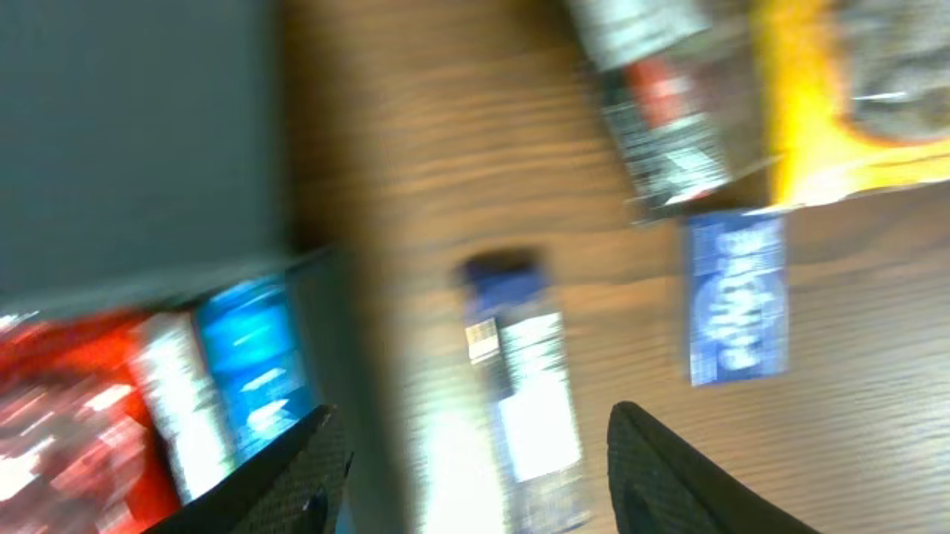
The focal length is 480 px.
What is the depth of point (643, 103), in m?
0.197
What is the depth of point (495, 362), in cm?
20.8
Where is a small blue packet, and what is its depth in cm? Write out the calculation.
Location: (738, 297)
Edge pixels: (738, 211), (738, 380)
Size in the image = 380 − 211 = 169 px
Physical size ≈ 7.6 cm
Depth = focal length × physical size / size in the image = 480 × 7.6 / 169 = 21.6 cm
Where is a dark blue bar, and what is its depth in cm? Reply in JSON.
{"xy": [518, 387], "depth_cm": 20.9}
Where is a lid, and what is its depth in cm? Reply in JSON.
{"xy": [134, 134], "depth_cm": 15.0}
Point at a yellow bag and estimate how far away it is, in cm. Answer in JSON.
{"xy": [846, 103], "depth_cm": 18.6}
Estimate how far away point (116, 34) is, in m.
0.161
